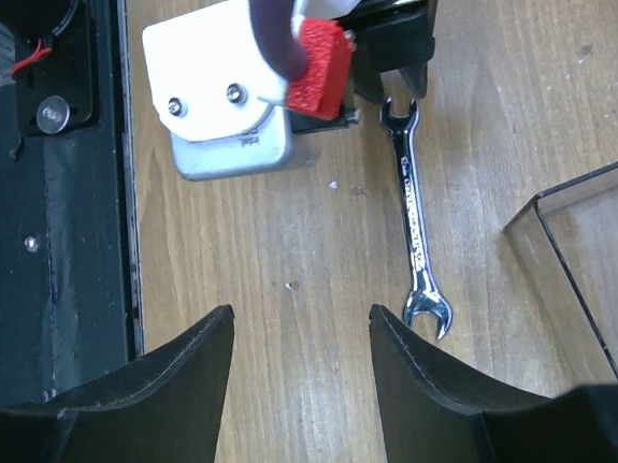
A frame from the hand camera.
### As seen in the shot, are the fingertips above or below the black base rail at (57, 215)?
below

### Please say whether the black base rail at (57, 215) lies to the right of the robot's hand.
nope

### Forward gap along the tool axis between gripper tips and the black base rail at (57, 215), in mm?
154 millimeters

